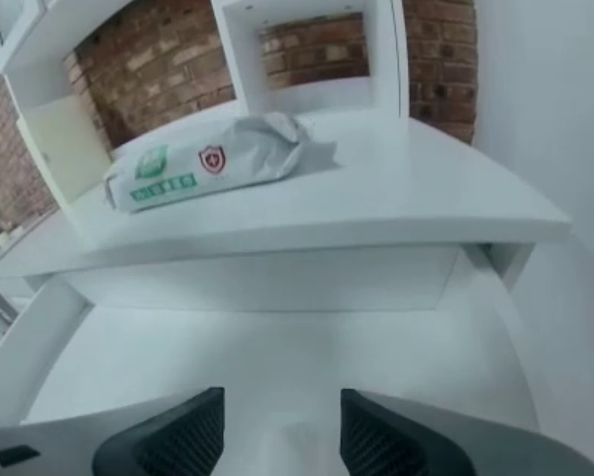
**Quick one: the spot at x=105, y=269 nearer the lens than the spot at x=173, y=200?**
No

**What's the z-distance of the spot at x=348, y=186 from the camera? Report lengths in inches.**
Roughly 5.7 inches

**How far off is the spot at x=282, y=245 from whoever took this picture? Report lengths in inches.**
Roughly 4.9 inches

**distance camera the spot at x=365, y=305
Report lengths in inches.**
Roughly 7.5 inches

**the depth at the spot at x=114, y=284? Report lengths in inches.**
Roughly 9.0 inches

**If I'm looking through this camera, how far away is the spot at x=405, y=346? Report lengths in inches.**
Roughly 6.4 inches

